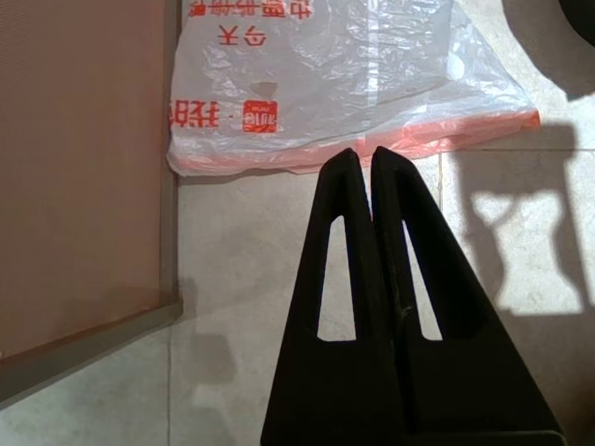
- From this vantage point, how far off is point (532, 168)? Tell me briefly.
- Roughly 66 centimeters.
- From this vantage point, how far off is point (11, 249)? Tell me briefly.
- Looks like 32 centimeters.
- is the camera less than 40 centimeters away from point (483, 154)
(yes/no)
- no
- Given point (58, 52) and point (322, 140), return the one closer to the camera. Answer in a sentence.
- Point (58, 52) sits closer.
